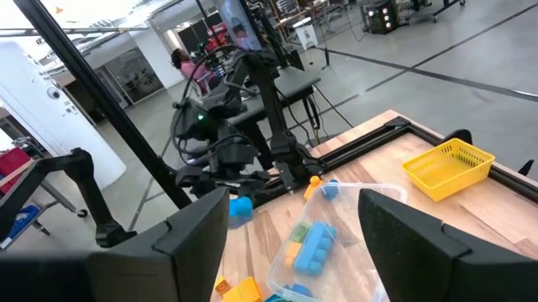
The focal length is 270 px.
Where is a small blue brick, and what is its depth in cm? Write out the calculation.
Pixel: (313, 256)
Edge pixels: (305, 274), (327, 225)
Span in the image = √((327 - 305)² + (274 - 225)²) = 54 px
True span ≈ 12.3 cm
Distance from the camera = focal length · true span / span in the image = 270 · 12.3 / 54 = 61.5 cm
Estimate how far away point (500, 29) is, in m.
3.048
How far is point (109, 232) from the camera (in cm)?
82.8
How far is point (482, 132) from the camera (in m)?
1.923
